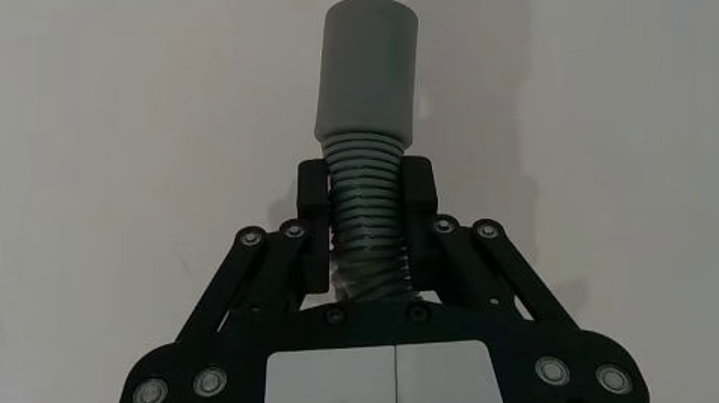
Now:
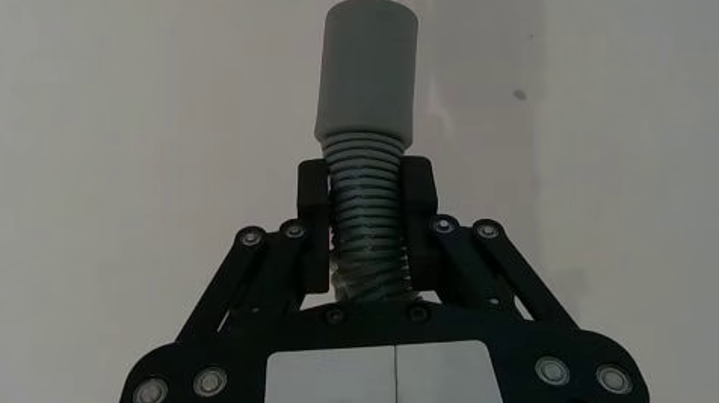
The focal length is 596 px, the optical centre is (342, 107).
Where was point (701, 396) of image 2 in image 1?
out of view
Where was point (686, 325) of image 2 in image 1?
[711, 118]
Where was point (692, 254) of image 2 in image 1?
[710, 50]
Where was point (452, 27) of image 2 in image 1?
out of view
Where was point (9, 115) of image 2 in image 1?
out of view
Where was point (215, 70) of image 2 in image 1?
out of view
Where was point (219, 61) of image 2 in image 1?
out of view
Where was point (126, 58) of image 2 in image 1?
out of view
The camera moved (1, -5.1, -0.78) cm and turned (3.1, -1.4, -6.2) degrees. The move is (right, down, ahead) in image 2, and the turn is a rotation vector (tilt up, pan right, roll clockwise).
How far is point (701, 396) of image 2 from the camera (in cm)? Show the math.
Same point in image 1: out of view, so can't triangulate
Depth by eye ≈ 21.2 cm
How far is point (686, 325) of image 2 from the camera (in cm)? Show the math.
Same point in image 1: (711, 118)
Lens distortion: small
Corrected for the turn = (711, 118) rotated by (-3.1, 1.4, 6.2) degrees = (728, 192)
Shift in y = 192 - 325 = -133 px
Pixels from centre = 192 - 107 = 85 px
Depth = (focal length × move down - pixels from centre × move ahead) / shift = (596 × (-5.1) - 85 × (-0.78)) / (-133) = (-3039.6 - (-66.3)) / (-133) = -2973.3 / (-133) = 22.4 cm
